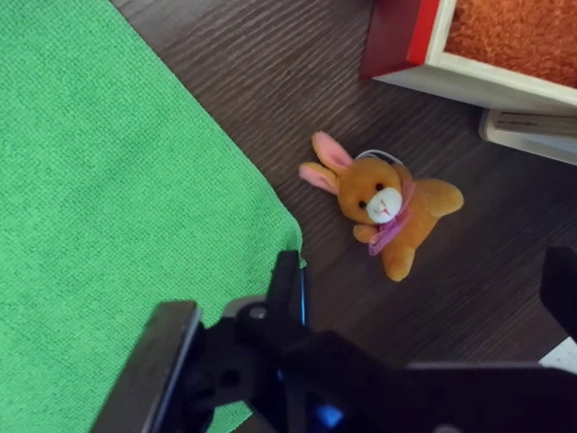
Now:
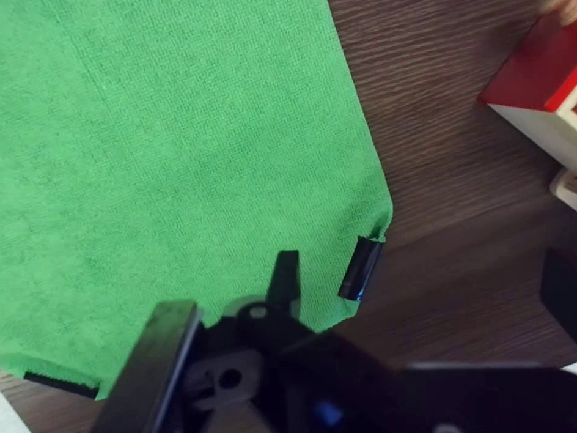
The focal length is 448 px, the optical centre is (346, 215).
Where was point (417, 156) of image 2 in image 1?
[306, 152]
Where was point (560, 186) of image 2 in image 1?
[490, 128]
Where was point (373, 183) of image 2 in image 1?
[263, 203]
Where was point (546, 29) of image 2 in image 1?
out of view
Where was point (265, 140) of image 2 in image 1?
[111, 198]
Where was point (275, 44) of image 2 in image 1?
[72, 80]
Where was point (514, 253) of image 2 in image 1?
[468, 223]
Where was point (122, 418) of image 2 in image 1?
on the gripper
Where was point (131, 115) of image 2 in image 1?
out of view
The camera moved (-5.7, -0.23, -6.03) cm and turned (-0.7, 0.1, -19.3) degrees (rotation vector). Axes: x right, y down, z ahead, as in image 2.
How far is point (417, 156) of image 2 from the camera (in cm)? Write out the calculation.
In image 1: (306, 152)
Lens distortion: small
Corrected for the turn = (306, 152) rotated by (0.7, -0.1, 19.3) degrees = (329, 137)
Disparity in x = 329 - 417 = -88 px
Pixels from centre = 329 - 346 = -17 px
Depth = (focal length * move right - pixels from centre * move ahead) / disparity = (448 * (-5.7) - (-17) * (-6.03)) / (-88) = (-2553.6 - 102.51) / (-88) = -2656.11 / (-88) = 30.2 cm
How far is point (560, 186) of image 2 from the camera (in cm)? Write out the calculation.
In image 1: (490, 128)
Lens distortion: small
Corrected for the turn = (490, 128) rotated by (0.7, -0.1, 19.3) degrees = (511, 175)
Disparity in x = 511 - 560 = -49 px
Pixels from centre = 511 - 346 = 165 px
Depth = (focal length * move right - pixels from centre * move ahead) / disparity = (448 * (-5.7) - 165 * (-6.03)) / (-49) = (-2553.6 - (-994.95)) / (-49) = -1558.65 / (-49) = 31.8 cm
